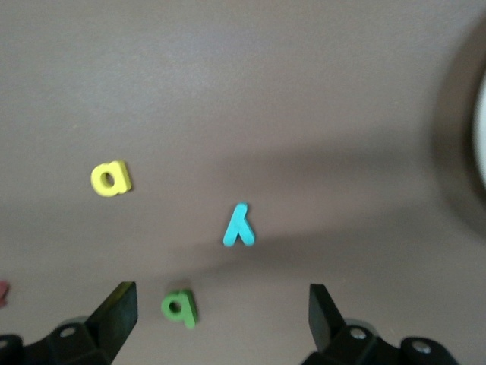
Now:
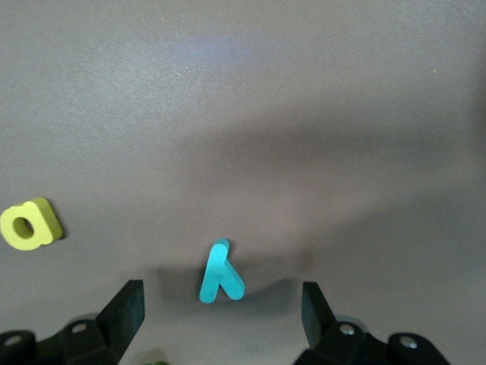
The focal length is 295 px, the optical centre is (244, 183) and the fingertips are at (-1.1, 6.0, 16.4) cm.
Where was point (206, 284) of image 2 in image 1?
[228, 231]
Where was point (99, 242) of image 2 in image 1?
[157, 196]
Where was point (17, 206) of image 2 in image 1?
[105, 164]
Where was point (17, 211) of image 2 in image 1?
[105, 168]
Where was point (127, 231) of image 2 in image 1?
[177, 190]
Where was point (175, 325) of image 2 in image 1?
[202, 261]
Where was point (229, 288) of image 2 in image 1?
[245, 237]
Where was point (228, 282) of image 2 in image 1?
[244, 232]
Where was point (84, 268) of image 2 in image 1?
[143, 213]
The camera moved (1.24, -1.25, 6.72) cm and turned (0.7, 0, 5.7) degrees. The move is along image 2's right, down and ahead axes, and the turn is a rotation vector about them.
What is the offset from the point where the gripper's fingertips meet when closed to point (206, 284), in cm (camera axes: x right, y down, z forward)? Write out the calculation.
In image 1: (228, 231)
Lens distortion: small
Corrected for the turn = (228, 231) rotated by (-0.7, 0, -5.7) degrees = (233, 236)
Shift in y = 236 - 284 = -48 px
Pixels from centre = 236 - 183 = 53 px
Depth = (focal length × move down - pixels from centre × move ahead) / shift = (295 × (-1.25) - 53 × 6.72) / (-48) = (-368.75 - 356.16) / (-48) = -724.91 / (-48) = 15.1 cm
Right of the camera = (x - centre x) × depth / focal length = (206 - 244) × 15.1 / 295 = -1.9 cm
Down from the camera = (y - centre y) × depth / focal length = (284 - 183) × 15.1 / 295 = 5.2 cm
From the fingertips = (right, down, depth) - fingertips = (-1.9, 5.2, 15.1) - (-1.1, 6.0, 16.4) = (-0.8, -0.8, -1.3) cm
Would closing now pinch that exact spot? yes
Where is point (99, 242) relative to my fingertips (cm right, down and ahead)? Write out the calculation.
In image 1: (157, 196)
Lens distortion: small
Corrected for the turn = (157, 196) rotated by (-0.7, 0, -5.7) degrees = (159, 208)
Shift in x = 159 - 99 = 60 px
Pixels from centre = 159 - 244 = -85 px
Depth = (focal length × move right - pixels from centre × move ahead) / shift = (295 × 1.24 - (-85) × 6.72) / 60 = (365.8 - (-571.2)) / 60 = 937 / 60 = 15.6 cm
Right of the camera = (x - centre x) × depth / focal length = (99 - 244) × 15.6 / 295 = -7.7 cm
Down from the camera = (y - centre y) × depth / focal length = (242 - 183) × 15.6 / 295 = 3.1 cm
From the fingertips = (right, down, depth) - fingertips = (-7.7, 3.1, 15.6) - (-1.1, 6.0, 16.4) = (-6.6, -2.9, -0.8) cm
Would closing now pinch that exact spot? no
